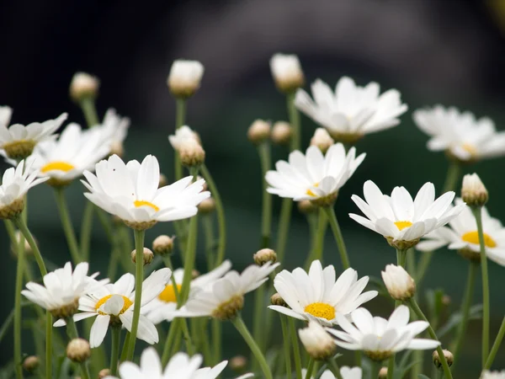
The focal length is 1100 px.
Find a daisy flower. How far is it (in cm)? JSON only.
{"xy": [141, 192], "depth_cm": 32.2}
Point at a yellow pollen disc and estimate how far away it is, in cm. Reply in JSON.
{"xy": [109, 296], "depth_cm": 32.1}
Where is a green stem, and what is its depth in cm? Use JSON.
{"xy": [485, 285], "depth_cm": 33.3}
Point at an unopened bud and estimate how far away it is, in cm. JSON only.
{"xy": [474, 190], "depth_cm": 34.5}
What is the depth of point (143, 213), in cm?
30.1
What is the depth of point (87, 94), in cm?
49.1
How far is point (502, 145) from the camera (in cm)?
45.7
